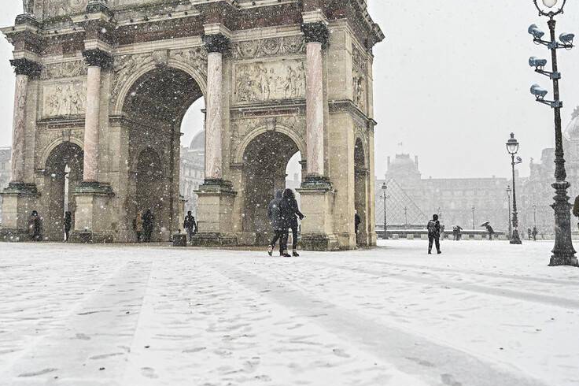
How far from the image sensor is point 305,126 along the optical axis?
2149 centimetres

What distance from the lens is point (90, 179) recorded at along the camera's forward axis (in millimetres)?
22811

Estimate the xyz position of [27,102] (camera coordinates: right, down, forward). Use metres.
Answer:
(-11.82, -4.08, 24.59)

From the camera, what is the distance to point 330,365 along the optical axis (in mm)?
3503

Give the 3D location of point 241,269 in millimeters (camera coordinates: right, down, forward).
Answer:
(-882, 1387, 10550)

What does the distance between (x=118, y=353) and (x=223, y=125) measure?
1884 centimetres

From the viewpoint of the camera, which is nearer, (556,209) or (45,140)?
(556,209)

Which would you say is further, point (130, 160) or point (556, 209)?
point (130, 160)

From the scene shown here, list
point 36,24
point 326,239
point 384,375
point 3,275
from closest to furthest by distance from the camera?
point 384,375 < point 3,275 < point 326,239 < point 36,24

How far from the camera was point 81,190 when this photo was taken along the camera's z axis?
891 inches

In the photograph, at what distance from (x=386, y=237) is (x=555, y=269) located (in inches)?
1207

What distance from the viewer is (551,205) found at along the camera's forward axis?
13.4 m

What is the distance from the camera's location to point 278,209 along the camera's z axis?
15.0 m

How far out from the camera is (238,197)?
21980 mm

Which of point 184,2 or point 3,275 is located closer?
point 3,275

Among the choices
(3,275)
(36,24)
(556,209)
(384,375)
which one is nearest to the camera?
(384,375)

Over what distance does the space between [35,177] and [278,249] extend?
1220cm

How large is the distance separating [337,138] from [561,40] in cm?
841

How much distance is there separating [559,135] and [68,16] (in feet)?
66.0

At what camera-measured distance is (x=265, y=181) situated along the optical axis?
25452 millimetres

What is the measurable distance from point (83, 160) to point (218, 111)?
6.66 meters

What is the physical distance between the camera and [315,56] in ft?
67.3

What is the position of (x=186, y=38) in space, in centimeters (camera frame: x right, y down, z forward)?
(-423, -634, 2292)
